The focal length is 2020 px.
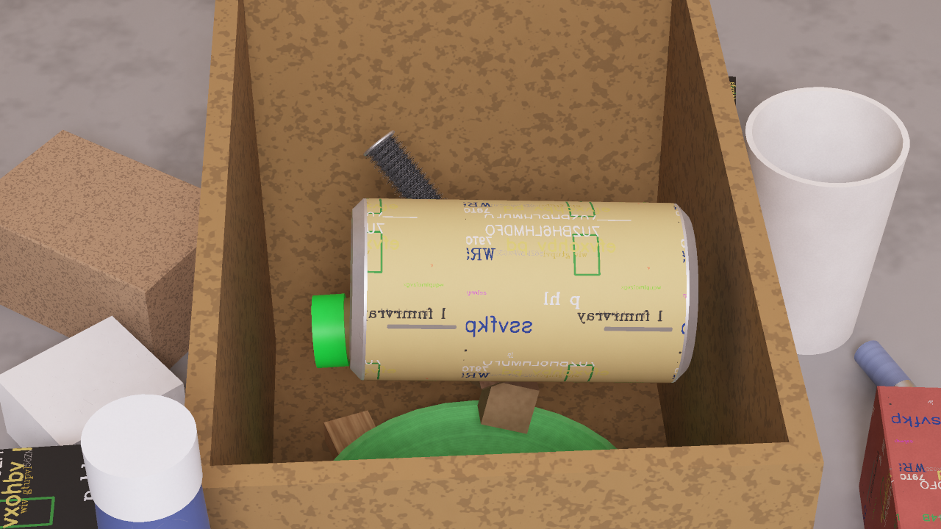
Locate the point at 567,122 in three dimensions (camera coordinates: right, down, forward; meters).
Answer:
(0.043, -0.063, 0.902)

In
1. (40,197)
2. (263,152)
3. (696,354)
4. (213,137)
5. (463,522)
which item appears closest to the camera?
(463,522)

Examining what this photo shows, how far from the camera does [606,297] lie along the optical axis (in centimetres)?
70.7

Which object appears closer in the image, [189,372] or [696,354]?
[189,372]

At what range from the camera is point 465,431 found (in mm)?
897

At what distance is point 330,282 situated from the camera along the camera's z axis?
0.958m

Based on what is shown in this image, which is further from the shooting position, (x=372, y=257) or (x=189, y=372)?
(x=372, y=257)

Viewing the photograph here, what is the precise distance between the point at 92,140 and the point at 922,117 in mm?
458

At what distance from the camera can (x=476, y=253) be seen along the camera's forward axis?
0.706 meters

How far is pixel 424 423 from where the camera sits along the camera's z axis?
89.2cm

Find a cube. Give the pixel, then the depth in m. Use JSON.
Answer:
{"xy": [509, 405], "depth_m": 0.869}

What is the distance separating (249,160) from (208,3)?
38.0 centimetres

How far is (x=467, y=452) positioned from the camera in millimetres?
898

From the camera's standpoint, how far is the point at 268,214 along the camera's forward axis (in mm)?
928

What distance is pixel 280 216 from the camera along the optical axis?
36.59 inches

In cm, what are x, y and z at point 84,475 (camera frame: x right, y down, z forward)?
(-15.8, 8.7, 83.1)

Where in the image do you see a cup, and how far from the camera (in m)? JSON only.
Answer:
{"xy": [825, 216], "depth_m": 0.909}

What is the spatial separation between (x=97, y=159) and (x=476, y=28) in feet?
0.779

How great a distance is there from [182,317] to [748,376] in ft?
1.154
